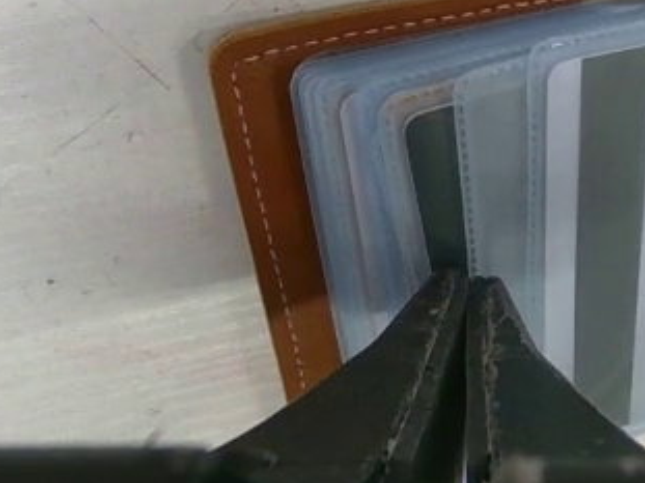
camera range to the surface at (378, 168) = 13.7 centimeters
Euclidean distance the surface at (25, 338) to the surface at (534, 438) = 10.5 centimeters
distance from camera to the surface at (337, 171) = 14.0 centimeters
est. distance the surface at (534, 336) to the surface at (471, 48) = 5.7 centimeters
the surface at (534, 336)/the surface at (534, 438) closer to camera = The surface at (534, 438)
